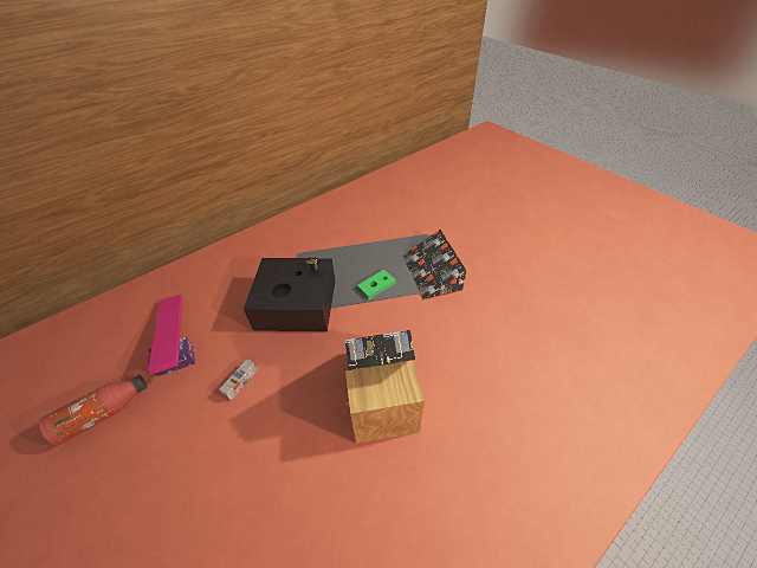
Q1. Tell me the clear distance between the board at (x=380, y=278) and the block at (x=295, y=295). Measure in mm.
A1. 56

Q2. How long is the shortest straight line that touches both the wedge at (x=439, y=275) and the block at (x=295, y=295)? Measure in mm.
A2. 182

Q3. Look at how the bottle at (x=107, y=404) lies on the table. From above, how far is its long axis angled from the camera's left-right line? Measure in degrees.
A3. 37

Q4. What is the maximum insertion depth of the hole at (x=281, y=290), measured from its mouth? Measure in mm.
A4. 15

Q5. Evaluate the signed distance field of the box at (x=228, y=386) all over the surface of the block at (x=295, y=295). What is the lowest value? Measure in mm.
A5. 85

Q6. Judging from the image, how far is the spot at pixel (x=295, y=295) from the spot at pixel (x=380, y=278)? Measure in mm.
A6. 212

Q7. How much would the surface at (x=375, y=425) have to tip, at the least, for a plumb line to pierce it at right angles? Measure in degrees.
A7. 90

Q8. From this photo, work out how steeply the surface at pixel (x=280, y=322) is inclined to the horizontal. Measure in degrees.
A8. 90

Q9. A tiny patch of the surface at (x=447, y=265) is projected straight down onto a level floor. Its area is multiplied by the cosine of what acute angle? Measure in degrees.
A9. 33

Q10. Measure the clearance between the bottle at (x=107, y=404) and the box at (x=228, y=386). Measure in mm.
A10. 141

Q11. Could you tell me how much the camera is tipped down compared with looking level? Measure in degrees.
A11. 47

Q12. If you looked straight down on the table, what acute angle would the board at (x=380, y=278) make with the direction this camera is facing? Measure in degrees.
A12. 53

